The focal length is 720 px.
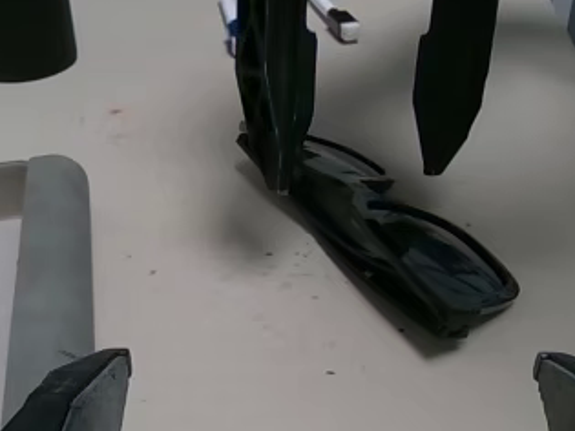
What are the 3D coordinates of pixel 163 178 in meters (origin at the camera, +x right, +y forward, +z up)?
(-0.054, 0.316, 0.016)

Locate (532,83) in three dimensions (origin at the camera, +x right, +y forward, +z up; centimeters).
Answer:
(12.5, 38.1, 6.7)

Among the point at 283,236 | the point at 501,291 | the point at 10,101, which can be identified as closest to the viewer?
the point at 501,291

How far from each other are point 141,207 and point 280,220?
58 millimetres

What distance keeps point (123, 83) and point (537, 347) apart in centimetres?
27.8

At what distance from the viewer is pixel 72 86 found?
40.8 cm

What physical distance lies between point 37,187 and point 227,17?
260 mm

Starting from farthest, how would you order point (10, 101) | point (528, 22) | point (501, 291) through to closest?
point (528, 22), point (10, 101), point (501, 291)

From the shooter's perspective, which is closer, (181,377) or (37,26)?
(181,377)

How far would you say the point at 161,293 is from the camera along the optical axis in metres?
0.249

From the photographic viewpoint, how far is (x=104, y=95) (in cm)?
39.5

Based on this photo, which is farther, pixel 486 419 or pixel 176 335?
pixel 176 335

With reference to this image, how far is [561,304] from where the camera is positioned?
235 mm

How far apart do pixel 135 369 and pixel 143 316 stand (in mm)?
25

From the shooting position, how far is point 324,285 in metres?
0.248

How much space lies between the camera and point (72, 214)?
0.249m

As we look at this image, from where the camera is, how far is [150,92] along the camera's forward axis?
0.394 meters

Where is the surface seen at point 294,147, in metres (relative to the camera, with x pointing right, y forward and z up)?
(0.002, 0.231, 0.021)

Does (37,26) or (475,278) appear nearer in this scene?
(475,278)

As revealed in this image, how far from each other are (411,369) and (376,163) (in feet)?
0.369

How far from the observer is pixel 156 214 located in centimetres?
29.1

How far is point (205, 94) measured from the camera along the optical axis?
1.276 feet

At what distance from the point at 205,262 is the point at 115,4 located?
13.11 inches
